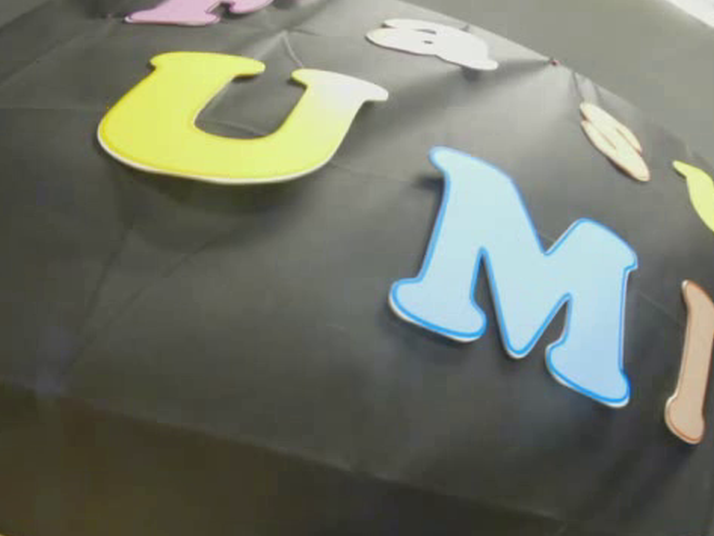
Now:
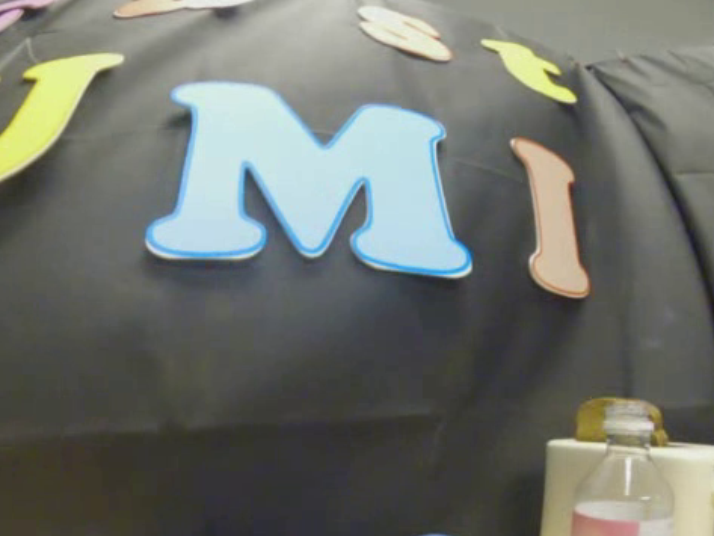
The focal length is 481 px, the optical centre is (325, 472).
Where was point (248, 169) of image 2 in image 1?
[483, 256]
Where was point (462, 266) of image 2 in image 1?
[622, 398]
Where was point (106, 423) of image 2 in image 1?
[302, 448]
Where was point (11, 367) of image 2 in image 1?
[229, 367]
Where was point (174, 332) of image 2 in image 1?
[388, 387]
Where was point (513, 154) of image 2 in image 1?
[681, 296]
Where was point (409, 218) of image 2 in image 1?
[595, 342]
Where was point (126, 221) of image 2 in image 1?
[367, 265]
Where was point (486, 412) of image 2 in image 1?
[599, 525]
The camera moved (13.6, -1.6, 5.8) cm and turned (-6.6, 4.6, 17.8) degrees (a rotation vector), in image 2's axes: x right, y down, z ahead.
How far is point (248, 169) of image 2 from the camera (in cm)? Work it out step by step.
Same point in image 1: (483, 256)
Lens distortion: too large to triangulate
Depth ≈ 45.2 cm
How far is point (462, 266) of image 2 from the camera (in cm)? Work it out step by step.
Same point in image 1: (622, 398)
Lens distortion: too large to triangulate
Depth ≈ 54.3 cm
